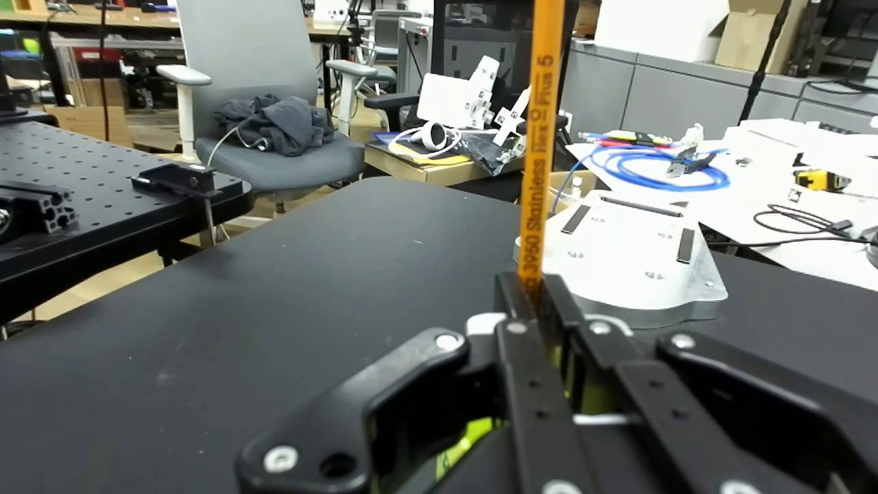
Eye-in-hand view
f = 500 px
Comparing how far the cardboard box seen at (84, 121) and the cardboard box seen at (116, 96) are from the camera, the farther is the cardboard box seen at (116, 96).
